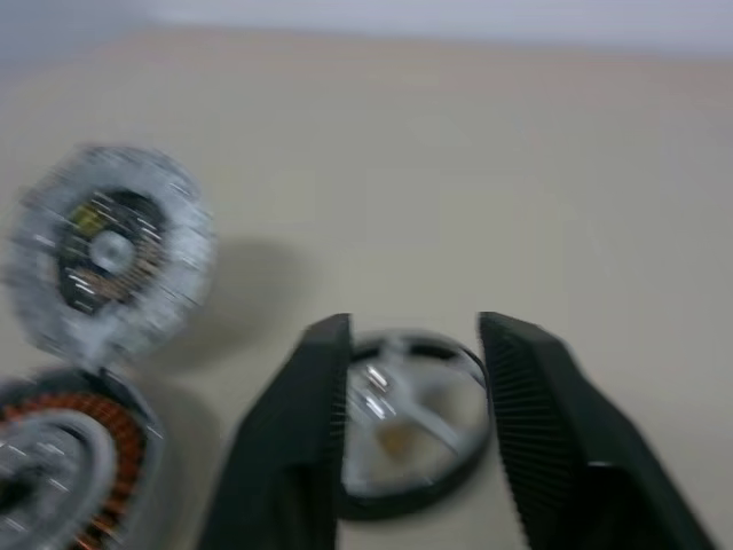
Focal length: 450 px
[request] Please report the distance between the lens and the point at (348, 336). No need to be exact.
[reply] around 0.09 m
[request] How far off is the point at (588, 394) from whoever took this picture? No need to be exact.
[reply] around 0.07 m
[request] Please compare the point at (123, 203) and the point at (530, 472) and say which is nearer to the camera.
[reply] the point at (530, 472)
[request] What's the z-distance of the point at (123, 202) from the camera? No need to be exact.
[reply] around 0.19 m
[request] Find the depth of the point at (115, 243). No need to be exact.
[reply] around 0.19 m
